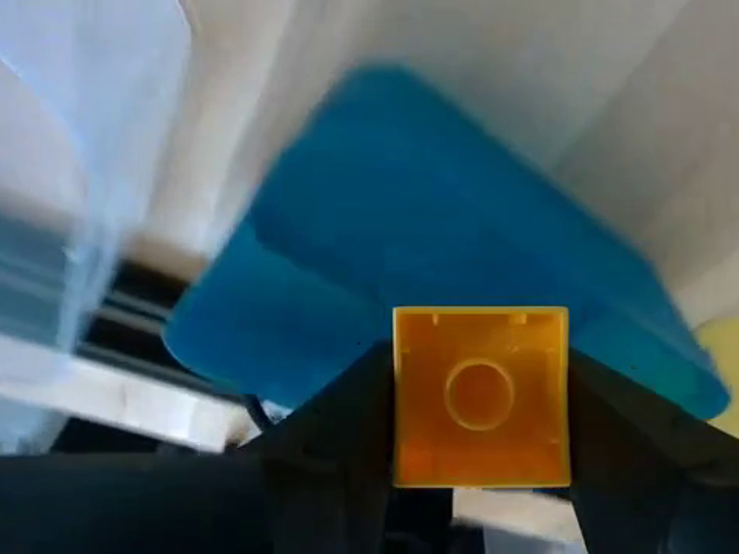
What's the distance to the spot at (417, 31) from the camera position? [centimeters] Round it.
approx. 16 cm
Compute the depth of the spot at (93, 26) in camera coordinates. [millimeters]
approx. 180 mm
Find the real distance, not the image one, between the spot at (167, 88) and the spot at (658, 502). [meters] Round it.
approx. 0.20 m
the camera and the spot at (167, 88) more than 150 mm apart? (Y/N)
Y
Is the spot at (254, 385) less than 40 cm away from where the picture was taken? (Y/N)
Y
